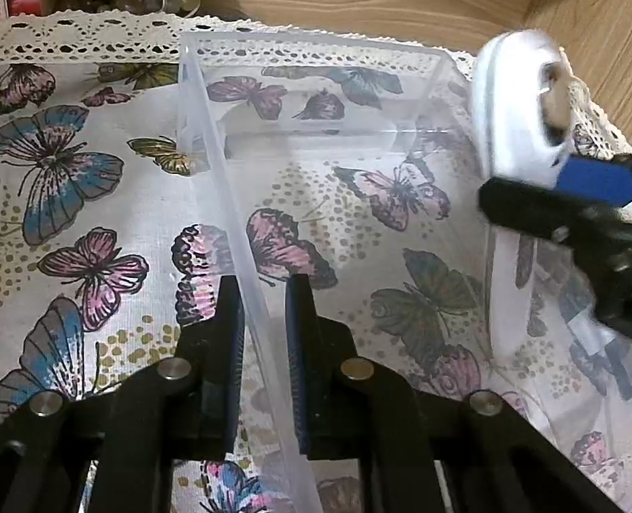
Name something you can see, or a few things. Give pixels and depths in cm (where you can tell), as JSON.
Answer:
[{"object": "butterfly cloth", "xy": [47, 179], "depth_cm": 18.6}, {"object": "clear plastic bin", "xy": [401, 62]}]

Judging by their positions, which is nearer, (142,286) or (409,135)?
(142,286)

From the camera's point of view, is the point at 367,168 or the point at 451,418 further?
the point at 367,168

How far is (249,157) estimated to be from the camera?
0.239m

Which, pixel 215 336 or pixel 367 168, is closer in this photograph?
pixel 215 336

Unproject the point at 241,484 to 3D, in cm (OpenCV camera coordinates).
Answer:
(-2.6, 9.0, 14.4)

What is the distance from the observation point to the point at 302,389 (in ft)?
0.274

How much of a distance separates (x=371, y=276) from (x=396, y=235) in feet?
0.114

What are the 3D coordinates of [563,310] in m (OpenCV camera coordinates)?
(0.163, 0.042, 0.241)

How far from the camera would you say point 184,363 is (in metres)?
0.084

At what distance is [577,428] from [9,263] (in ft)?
1.016

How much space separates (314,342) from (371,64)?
18.0cm

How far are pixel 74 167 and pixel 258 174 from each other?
0.342 ft

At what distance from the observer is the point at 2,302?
147 millimetres

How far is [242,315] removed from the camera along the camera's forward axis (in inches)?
4.22

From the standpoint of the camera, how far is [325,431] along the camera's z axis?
76 mm

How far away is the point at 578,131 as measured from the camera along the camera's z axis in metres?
0.388

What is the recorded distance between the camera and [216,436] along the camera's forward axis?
7.2 cm
